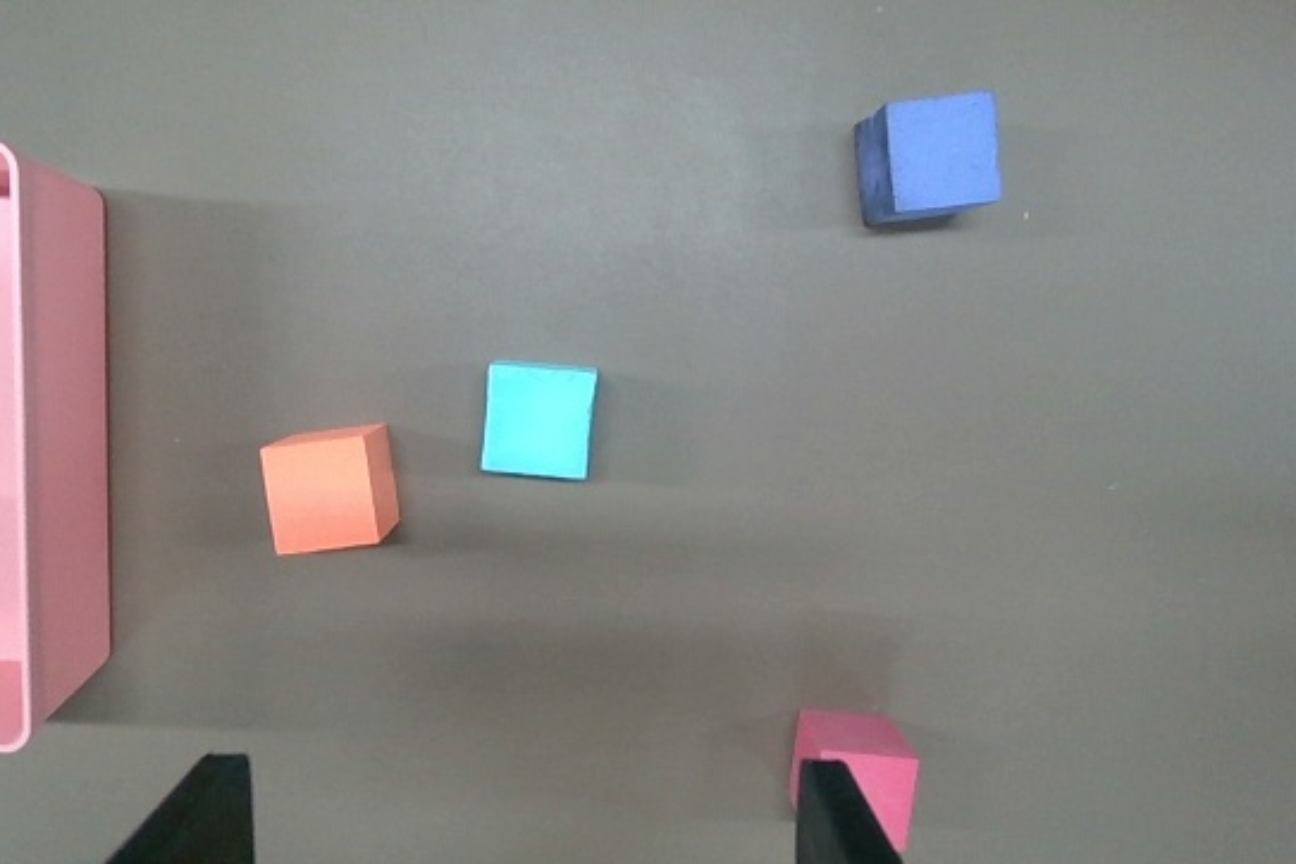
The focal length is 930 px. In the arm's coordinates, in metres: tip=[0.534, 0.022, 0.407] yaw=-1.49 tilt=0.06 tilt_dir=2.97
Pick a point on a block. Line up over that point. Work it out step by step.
Block: at (332, 497)
Where the gripper would land: (578, 451)
Error right in the picture ≈ -0.136 m
Error up in the picture ≈ -0.022 m
Picture right, in the arm's axes = (cos(yaw), sin(yaw)) = (cos(-1.49), sin(-1.49)) = (0.081, -0.997)
Picture up, in the arm's axes = (-sin(yaw), cos(yaw)) = (0.997, 0.081)
Move = error right × picture right + error up × picture up = -0.136 × (0.081, -0.997) + (-0.022) × (0.997, 0.081) = (-0.033, 0.134) m
Goal = tip + move = (0.534, 0.022) + (-0.033, 0.134) = (0.501, 0.156) m
Length of the move = √((-0.033)² + 0.134²) = 0.138 m
Lined up to begin with (within 0.02 m)? 0.138 ≥ 0.02, so no
